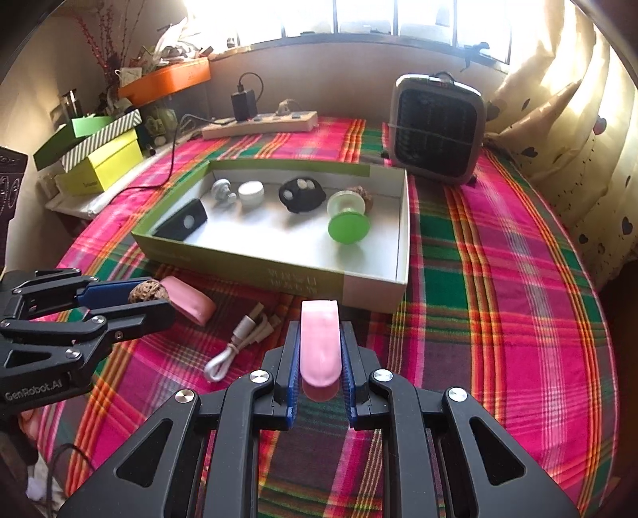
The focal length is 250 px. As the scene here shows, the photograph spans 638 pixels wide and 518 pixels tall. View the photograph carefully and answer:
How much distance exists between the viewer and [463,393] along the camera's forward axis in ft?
0.208

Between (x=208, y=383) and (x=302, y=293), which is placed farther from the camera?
(x=302, y=293)

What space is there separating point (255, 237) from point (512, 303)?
23.9 cm

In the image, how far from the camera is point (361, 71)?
42.9 centimetres

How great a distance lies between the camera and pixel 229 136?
452mm

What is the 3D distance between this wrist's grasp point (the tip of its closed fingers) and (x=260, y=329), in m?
0.044

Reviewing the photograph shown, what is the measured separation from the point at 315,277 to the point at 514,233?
0.794 ft

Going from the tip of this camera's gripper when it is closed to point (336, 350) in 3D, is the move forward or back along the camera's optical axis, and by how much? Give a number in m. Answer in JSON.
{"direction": "back", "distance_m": 0.029}

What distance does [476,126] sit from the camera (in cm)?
19.9

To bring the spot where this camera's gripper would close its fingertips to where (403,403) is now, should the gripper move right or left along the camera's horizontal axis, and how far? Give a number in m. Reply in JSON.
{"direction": "right", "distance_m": 0.025}

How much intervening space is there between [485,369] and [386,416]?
114 mm

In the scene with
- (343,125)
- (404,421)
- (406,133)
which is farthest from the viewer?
(343,125)

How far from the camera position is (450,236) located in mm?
212

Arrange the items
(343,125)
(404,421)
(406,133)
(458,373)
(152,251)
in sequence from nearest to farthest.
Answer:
(404,421) → (458,373) → (152,251) → (406,133) → (343,125)

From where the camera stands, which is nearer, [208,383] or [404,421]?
[404,421]

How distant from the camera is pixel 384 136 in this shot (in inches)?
15.78

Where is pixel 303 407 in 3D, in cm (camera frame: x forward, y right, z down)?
(12.6, -0.8, 8.1)

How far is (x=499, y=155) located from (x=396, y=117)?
33.3 centimetres

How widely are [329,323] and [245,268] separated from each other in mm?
83

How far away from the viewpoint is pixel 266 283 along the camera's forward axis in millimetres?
173

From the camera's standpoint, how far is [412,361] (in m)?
0.140

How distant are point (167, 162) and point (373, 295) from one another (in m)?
0.475

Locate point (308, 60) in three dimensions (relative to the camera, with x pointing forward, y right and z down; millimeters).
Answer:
(440, -22, -505)

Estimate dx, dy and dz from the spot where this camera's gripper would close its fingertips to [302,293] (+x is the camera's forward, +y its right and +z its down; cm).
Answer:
(4.0, -1.1, -1.9)

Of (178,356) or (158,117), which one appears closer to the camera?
(178,356)

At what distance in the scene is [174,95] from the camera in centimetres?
43.3

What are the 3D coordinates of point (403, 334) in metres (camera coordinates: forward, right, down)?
(0.153, 0.057, 0.045)
